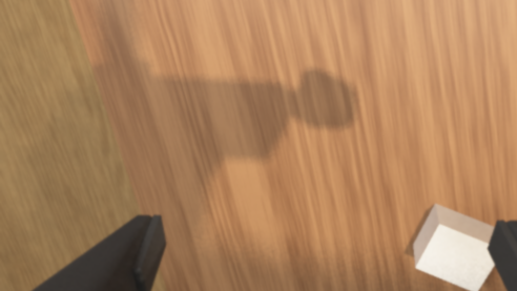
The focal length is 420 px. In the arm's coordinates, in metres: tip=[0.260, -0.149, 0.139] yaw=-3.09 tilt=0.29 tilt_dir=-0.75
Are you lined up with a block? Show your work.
Block: at (454, 248)
Where the gripper would land: (366, 49)
Offset right in the picture ≈ 0.080 m
Offset up in the picture ≈ -0.147 m
Picture right, in the arm's axes = (cos(yaw), sin(yaw)) = (cos(-3.09), sin(-3.09)) = (-0.999, -0.052)
Picture up, in the arm's axes = (-sin(yaw), cos(yaw)) = (0.052, -0.999)
Move = offset right × picture right + offset up × picture up = 0.080 × (-0.999, -0.052) + (-0.147) × (0.052, -0.999) = (-0.088, 0.143) m
New position = tip + move = (0.260, -0.149) + (-0.088, 0.143) = (0.172, -0.006) m
Length of the move = √((-0.088)² + 0.143²) = 0.168 m
Lined up (within 0.02 m)? 0.168 ≥ 0.02, so no
